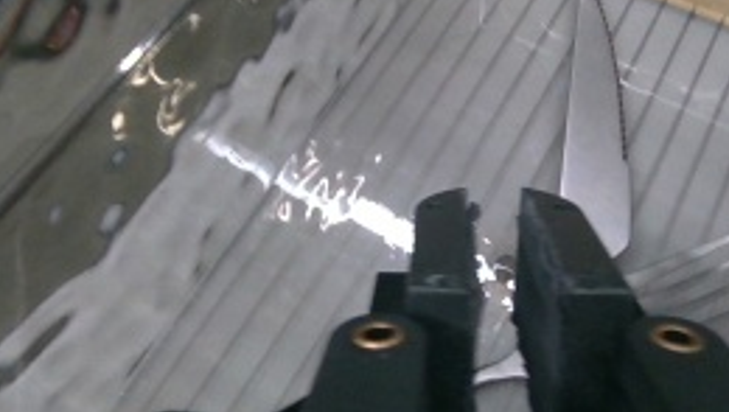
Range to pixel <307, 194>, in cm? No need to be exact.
~19 cm.
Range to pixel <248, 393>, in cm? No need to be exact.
~17 cm.
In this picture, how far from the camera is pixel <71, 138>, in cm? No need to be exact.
~12 cm.
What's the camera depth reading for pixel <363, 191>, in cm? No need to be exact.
~18 cm.
